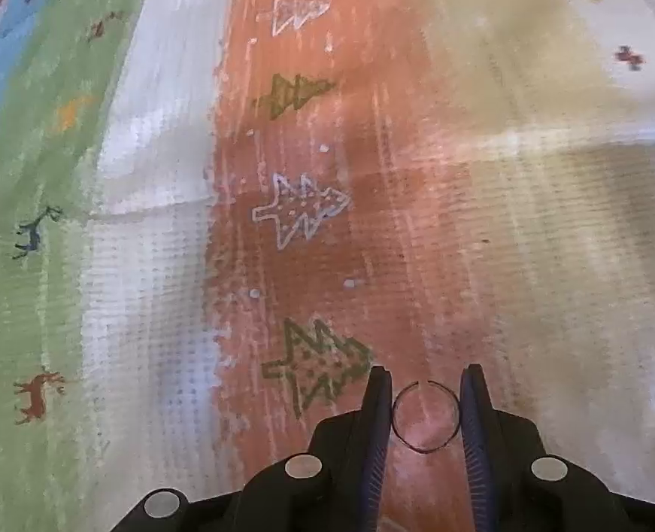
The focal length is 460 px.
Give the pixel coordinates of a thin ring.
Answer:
[426, 426]

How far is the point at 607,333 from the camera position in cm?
15.8

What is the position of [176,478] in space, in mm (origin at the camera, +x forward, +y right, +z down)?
(159, -62, 80)

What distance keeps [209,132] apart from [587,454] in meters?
0.22

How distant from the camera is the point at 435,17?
23.2 centimetres

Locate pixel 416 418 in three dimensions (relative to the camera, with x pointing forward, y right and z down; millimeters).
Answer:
(160, 31, 56)

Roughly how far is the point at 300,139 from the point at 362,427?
0.15m

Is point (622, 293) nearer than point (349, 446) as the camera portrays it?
No

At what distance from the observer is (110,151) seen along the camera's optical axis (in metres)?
0.22

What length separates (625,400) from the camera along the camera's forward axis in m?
0.15

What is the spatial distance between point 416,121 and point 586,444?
6.25 inches

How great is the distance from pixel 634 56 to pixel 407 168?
160mm

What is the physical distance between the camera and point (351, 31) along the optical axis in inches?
9.24

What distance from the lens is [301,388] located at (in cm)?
16.9

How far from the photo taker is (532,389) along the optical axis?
0.516 ft

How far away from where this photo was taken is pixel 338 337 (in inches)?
6.89

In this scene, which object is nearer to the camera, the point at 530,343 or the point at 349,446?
the point at 349,446
